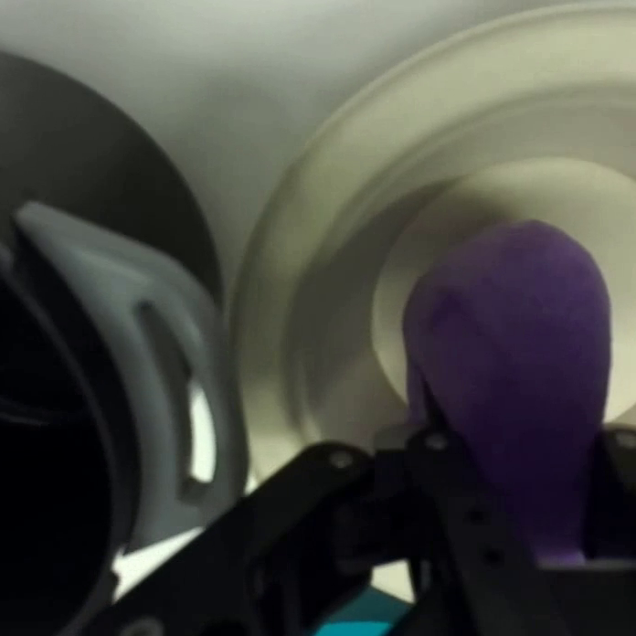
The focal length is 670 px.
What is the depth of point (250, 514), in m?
0.106
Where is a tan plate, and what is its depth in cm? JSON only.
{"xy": [579, 49], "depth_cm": 13.9}
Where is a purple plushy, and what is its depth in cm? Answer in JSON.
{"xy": [511, 321], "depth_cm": 13.3}
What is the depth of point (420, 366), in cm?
15.1
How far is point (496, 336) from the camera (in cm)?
13.3
